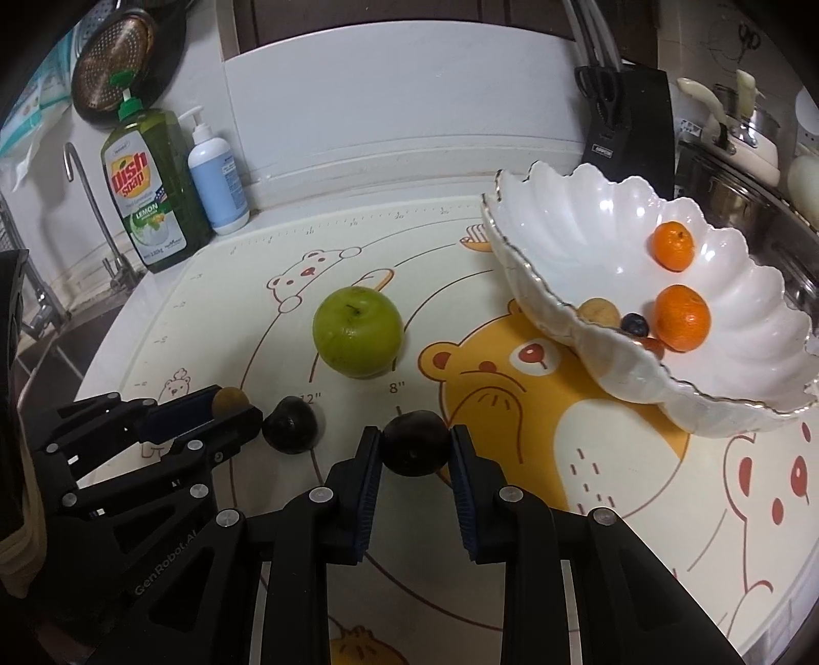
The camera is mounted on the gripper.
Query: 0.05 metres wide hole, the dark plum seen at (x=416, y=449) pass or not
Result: Yes.
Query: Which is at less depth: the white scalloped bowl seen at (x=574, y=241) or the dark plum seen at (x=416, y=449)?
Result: The dark plum.
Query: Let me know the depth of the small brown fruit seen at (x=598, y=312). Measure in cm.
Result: Roughly 15.8 centimetres from the viewpoint.
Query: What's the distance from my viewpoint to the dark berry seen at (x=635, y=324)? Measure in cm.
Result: That's 16.1 centimetres.
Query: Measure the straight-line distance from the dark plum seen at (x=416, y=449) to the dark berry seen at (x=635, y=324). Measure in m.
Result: Around 0.156 metres.
